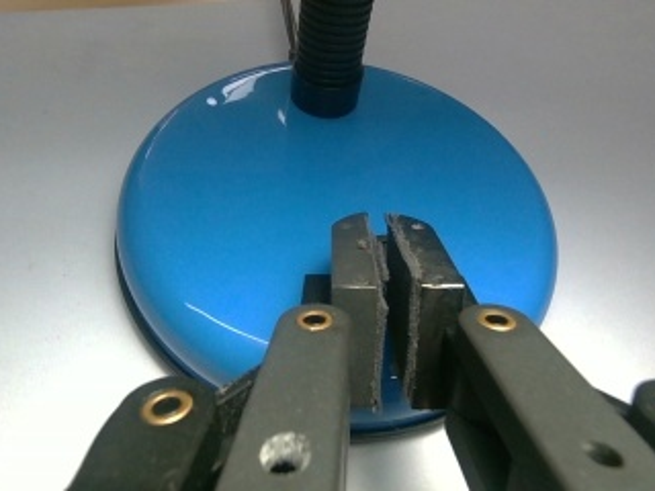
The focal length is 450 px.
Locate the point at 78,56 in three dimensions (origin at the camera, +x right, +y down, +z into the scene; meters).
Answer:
(-0.112, -0.085, 0.199)

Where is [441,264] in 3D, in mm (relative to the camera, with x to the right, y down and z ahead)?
(21, 4, 80)

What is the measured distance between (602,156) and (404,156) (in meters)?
0.114

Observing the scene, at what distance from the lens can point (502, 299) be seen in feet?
0.392

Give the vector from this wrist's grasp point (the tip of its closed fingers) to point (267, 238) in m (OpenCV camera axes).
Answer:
(-0.027, -0.004, 0.010)

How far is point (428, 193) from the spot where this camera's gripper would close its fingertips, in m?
0.037

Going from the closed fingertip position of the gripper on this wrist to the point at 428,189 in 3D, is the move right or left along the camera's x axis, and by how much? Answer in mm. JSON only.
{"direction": "right", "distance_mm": 21}

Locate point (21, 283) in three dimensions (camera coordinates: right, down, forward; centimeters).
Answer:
(-9.1, 1.1, 13.3)

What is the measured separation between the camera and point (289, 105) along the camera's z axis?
0.154 metres

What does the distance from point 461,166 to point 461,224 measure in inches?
0.95

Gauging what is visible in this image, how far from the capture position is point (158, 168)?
132mm

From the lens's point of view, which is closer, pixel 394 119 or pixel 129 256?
pixel 129 256

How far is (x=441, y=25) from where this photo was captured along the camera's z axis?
0.250 meters

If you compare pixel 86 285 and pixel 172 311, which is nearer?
pixel 172 311

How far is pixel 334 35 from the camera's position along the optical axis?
13.4 centimetres

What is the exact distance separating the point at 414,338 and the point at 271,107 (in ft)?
0.343

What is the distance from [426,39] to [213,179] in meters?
0.166

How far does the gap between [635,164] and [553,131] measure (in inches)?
1.51

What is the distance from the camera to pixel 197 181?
5.13 inches

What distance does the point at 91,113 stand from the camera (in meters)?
0.178

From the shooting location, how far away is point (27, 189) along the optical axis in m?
0.153

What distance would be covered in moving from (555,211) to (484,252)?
69 millimetres

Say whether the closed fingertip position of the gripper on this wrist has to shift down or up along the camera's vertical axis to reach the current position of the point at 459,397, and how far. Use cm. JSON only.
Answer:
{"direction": "down", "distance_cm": 2.3}

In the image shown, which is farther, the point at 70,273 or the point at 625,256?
the point at 625,256

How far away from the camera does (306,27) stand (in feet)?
0.447

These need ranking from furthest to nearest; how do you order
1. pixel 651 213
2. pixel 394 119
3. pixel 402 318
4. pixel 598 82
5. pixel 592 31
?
pixel 592 31, pixel 598 82, pixel 651 213, pixel 394 119, pixel 402 318

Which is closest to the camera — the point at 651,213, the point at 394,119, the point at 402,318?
the point at 402,318
